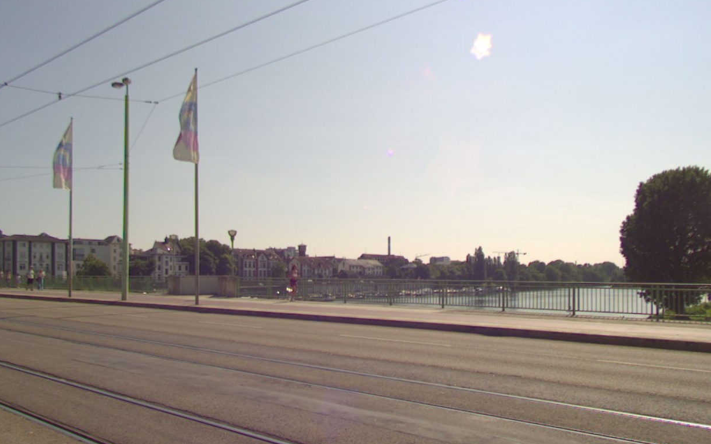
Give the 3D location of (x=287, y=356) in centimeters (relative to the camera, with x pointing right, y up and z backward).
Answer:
(-115, -219, -952)

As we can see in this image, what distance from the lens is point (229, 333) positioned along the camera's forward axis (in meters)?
14.5

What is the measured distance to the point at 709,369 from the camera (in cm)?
963

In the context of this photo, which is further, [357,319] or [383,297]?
[383,297]

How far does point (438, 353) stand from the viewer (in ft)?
35.7

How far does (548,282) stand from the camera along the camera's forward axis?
19.6 m

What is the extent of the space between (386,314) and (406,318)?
1443 mm

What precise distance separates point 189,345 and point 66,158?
25504 millimetres

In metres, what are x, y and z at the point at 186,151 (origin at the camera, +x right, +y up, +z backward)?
(-7.05, 2.82, -24.05)

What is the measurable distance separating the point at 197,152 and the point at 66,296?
16.8 meters

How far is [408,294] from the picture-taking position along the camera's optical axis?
75.9 ft

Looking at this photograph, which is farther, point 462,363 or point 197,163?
point 197,163

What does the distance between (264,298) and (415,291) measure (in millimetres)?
8854

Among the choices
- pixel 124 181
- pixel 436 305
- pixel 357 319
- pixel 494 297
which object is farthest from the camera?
pixel 124 181

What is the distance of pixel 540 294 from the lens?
19.7 meters

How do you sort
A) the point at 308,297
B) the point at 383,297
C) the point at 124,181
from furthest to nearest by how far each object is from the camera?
the point at 124,181, the point at 308,297, the point at 383,297

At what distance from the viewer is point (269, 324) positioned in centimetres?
1765

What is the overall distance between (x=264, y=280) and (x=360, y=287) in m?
5.96

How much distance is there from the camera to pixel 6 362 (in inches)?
345

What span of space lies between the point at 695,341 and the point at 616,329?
2.42 meters

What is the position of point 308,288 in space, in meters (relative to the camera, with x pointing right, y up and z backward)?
(-2.17, -3.01, -26.56)

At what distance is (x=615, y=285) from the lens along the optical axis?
18.2 metres
